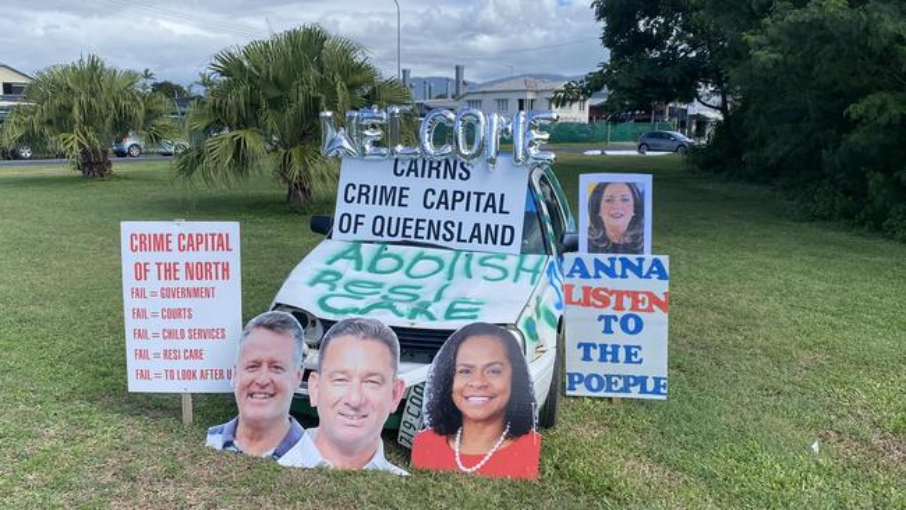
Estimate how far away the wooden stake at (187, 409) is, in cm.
435.2
